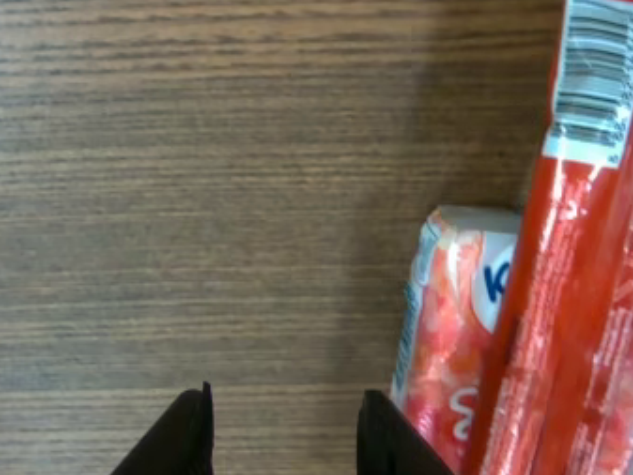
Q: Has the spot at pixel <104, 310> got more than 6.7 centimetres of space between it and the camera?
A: Yes.
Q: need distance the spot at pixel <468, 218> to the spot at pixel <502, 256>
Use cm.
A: 1.3 centimetres.
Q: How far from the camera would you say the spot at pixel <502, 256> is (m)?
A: 0.130 metres.
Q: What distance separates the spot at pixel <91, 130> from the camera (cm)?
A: 14.2 centimetres.
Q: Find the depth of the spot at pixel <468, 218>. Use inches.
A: 5.5 inches.
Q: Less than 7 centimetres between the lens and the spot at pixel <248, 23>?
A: No.
